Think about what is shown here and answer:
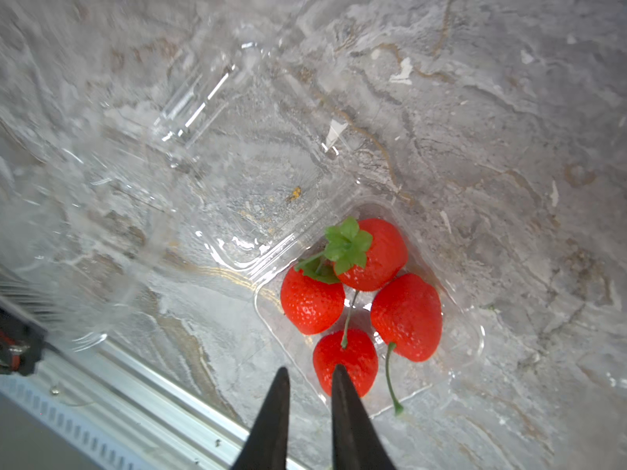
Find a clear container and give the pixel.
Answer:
[458,366]

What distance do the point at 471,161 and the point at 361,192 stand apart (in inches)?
2.51

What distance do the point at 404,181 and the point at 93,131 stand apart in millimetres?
237

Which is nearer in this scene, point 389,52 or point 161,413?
point 389,52

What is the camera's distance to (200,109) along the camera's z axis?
0.183 metres

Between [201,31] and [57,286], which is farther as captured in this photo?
[57,286]

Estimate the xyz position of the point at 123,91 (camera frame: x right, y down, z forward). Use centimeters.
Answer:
(-14.1, -10.0, 19.4)

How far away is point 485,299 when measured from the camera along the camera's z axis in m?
0.160

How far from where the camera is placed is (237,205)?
0.188m

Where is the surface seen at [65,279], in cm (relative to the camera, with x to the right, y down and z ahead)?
(-22.3, 3.7, 23.6)

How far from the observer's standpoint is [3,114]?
0.224 meters

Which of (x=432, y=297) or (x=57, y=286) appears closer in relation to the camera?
(x=432, y=297)

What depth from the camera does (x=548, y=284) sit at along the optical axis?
152 mm

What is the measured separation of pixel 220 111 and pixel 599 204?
230 millimetres

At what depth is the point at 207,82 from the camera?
17.9cm

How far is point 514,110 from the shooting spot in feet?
0.467

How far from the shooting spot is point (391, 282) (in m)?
0.154

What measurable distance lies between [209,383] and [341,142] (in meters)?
0.204
